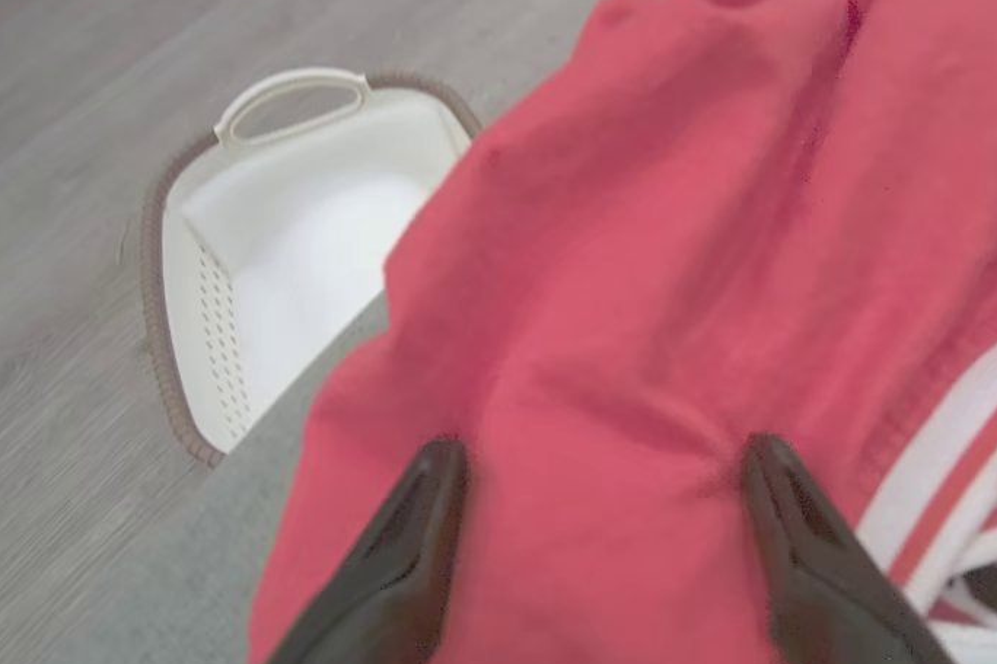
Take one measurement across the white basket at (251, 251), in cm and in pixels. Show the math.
Real span: about 26.9 cm
Opposite edges: (152, 357), (417, 76)
Span in pixels = sqrt((417 - 152)^2 + (357 - 76)^2) = 386 px
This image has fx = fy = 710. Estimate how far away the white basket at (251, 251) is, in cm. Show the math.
Distance from the camera = focal length * real span / span in pixels = 710 * 26.9 / 386 = 49.5 cm
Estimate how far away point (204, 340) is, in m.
0.469
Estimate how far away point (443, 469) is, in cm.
9.5
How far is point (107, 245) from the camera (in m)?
0.682
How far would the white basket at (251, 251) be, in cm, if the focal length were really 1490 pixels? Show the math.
Distance from the camera = focal length * real span / span in pixels = 1490 * 26.9 / 386 = 103.8 cm
